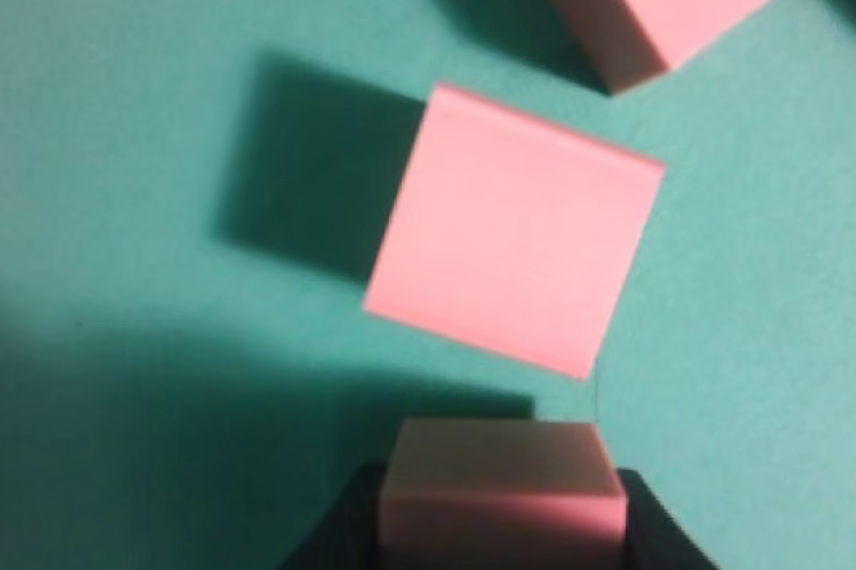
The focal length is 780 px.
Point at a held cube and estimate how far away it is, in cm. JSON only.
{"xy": [501, 458], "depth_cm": 10.4}
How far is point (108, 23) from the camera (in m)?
0.12
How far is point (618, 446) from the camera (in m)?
0.14
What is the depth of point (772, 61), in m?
0.13
